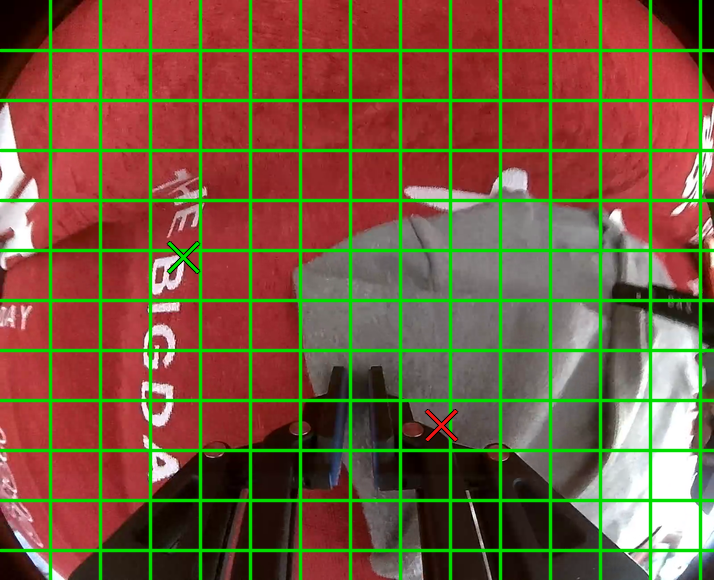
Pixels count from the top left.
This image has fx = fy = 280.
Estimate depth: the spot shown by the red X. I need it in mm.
116 mm

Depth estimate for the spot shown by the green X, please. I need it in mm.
159 mm

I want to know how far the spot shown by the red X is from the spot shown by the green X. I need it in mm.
186 mm

